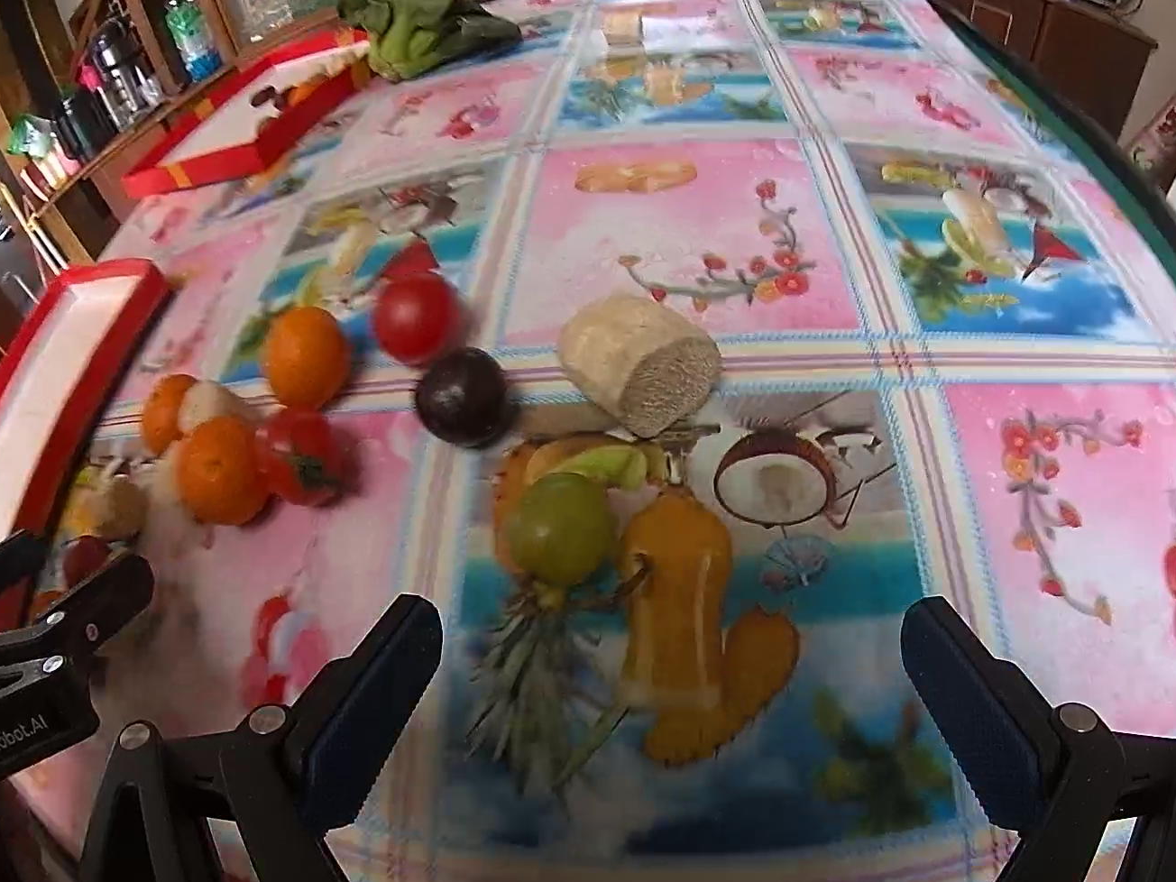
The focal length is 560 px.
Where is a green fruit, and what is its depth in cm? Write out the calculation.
Position in the image: (561, 529)
Opposite edges: (532, 576), (594, 483)
Span in pixels = √((594 - 532)² + (576 - 483)²) = 112 px
Real span ≈ 2.7 cm
Depth = focal length × real span / span in pixels = 560 × 2.7 / 112 = 13.5 cm
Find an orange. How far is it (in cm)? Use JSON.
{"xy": [305, 351], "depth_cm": 15.3}
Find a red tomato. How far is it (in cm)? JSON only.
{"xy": [416, 314], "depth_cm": 16.2}
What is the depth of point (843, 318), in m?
0.180
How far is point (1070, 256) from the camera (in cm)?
19.8
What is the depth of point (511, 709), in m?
0.121
